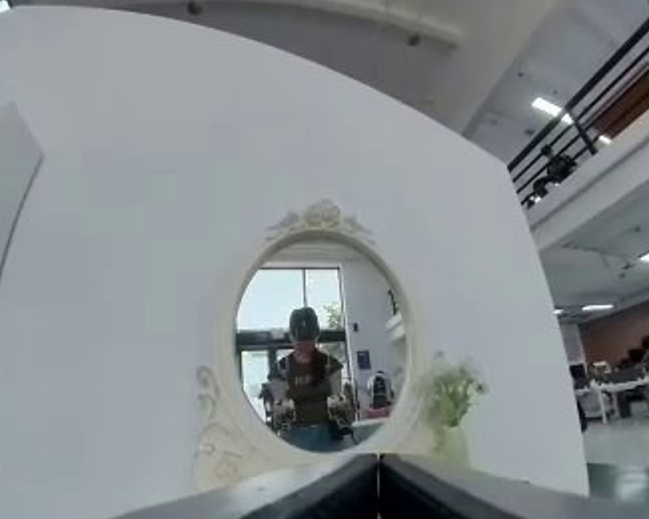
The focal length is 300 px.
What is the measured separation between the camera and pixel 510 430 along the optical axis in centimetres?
64.6

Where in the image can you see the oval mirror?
(316, 324)

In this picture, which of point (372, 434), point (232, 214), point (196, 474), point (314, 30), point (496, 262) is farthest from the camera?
point (314, 30)

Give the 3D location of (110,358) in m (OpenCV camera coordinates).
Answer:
(-0.500, 0.209, 0.612)

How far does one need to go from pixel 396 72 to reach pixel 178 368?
5377 mm

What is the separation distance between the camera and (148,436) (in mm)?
548

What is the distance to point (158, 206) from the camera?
79.8 centimetres

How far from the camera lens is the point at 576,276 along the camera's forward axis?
355.7 centimetres

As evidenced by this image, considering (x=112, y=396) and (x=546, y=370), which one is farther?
(x=546, y=370)

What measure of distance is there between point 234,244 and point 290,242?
0.475 ft

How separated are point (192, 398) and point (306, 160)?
2.438 feet

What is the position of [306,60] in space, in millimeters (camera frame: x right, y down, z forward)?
(-103, -909, 1290)

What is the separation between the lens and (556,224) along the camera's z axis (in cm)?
266.3

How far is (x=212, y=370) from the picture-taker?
0.63 meters

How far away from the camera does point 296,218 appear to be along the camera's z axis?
2.722 feet

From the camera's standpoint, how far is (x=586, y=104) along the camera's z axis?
2.47m

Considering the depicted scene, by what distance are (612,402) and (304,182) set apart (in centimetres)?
672.2

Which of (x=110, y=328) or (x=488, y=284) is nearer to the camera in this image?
(x=110, y=328)
